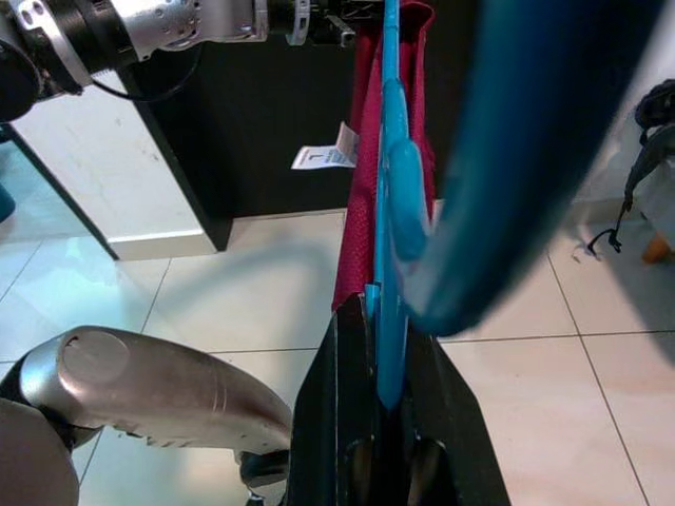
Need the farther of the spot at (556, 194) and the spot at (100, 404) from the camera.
The spot at (100, 404)
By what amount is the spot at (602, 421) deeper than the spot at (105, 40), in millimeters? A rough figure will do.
568 mm
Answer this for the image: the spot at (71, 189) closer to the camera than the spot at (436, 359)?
No
